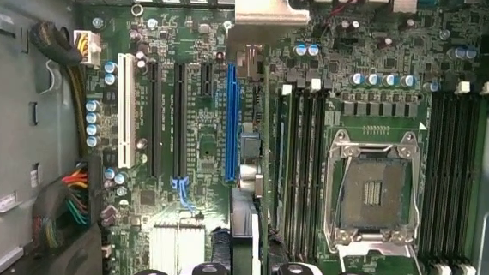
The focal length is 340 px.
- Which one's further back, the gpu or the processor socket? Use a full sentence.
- Comparing the processor socket and the gpu, the more distant object is the processor socket.
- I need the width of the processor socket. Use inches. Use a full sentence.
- The physical width of the processor socket comes out to 2.9 inches.
